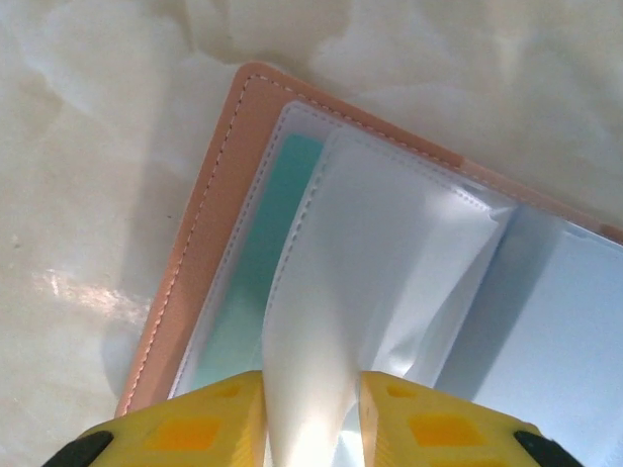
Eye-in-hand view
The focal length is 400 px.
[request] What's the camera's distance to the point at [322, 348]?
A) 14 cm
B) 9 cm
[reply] B
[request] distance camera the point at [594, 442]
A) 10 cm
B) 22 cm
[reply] A
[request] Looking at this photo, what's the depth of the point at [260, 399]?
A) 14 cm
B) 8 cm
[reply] B
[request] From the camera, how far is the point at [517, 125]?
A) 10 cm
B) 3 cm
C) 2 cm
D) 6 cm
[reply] A
